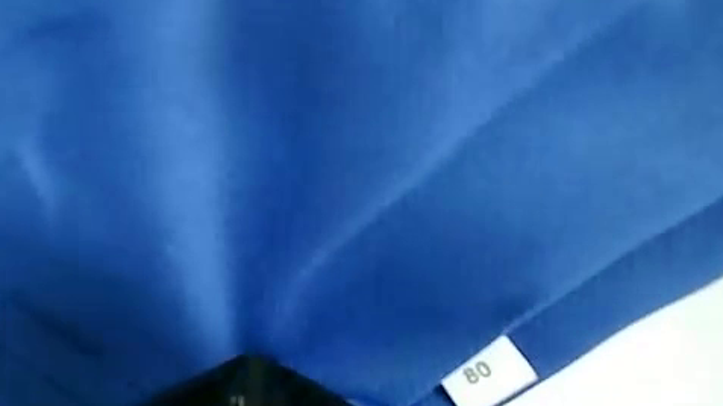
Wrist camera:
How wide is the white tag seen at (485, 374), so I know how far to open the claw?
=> 16 mm.
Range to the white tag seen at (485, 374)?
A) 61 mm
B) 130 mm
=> B)
